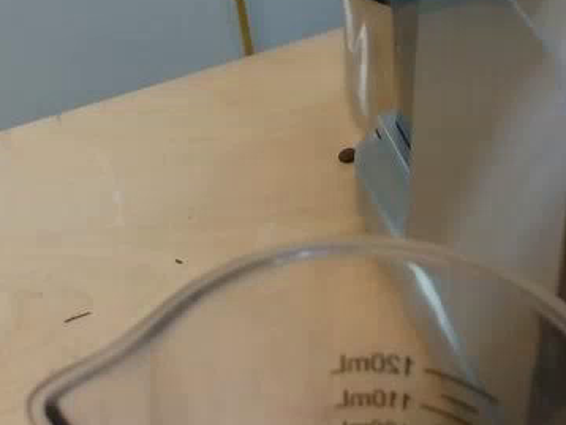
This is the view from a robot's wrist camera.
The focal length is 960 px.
More than 71 centimetres between the camera and the point at (68,210)?
Answer: no
Is it the case that the point at (288,33) is closer to the camera than the spot @ (489,125)?
Answer: no
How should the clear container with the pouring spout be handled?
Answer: Grip it gently and keep it upright.
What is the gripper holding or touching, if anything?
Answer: No gripper fingers are visible, so it isn't clear whether it is holding or touching anything.
Judging from the image, how far is the point at (49,62) from the spot @ (489,125)?
Answer: approx. 77.1 centimetres
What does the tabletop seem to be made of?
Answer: The tabletop seems to be made of pale wood.
depth from camera for the pale wooden desk @ (46,251)
Answer: approx. 49.3 centimetres
